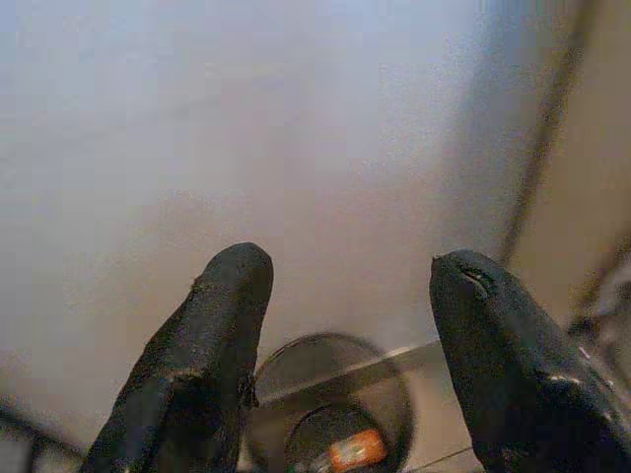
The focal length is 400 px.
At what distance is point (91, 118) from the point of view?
358mm

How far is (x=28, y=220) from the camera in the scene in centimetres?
40.8

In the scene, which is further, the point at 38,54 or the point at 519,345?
the point at 38,54

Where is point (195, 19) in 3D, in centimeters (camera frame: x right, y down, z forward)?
(-10.1, -17.7, 32.7)

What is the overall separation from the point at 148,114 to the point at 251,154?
0.10 metres

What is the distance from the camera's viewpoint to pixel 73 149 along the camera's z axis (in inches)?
14.64

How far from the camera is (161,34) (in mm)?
328

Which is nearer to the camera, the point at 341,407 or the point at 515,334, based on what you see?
the point at 515,334

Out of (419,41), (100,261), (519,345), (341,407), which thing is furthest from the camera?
(341,407)

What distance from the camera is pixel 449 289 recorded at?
0.09m

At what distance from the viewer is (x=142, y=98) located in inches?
14.08

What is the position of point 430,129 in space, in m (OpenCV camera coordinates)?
(0.129, -0.123, 0.463)

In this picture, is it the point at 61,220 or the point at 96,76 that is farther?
the point at 61,220

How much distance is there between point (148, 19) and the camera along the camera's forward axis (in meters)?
0.32

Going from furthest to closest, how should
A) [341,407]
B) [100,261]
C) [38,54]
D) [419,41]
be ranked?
1. [341,407]
2. [100,261]
3. [419,41]
4. [38,54]

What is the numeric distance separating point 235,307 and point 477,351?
46mm

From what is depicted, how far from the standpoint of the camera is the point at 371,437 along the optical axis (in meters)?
0.70

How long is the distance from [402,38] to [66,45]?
0.29 m

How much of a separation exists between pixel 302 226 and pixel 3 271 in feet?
1.11

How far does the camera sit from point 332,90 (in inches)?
15.75

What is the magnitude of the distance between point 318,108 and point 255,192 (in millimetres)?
117

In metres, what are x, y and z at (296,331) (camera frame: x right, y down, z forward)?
(-0.037, 0.158, 0.665)
